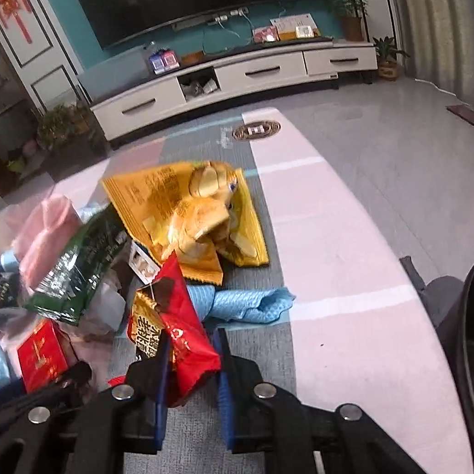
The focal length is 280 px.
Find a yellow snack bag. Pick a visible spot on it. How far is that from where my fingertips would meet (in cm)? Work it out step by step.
Where the fingertips would meet: at (198, 344), depth ≈ 12.9 cm
Yellow snack bag: at (195, 209), depth ≈ 22.9 cm
Forward = object depth - fingertip depth = 22.9 - 12.9 = 10.0 cm
Right of the fingertips ≈ -0.2 cm
Down from the fingertips ≈ -8.4 cm
Total distance = √(forward² + right² + down²) = √(10.0² + (-0.2)² + (-8.4)²) = 13.1 cm
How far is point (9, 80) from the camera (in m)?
2.088
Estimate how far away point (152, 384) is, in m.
0.084
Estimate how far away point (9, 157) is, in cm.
263.3
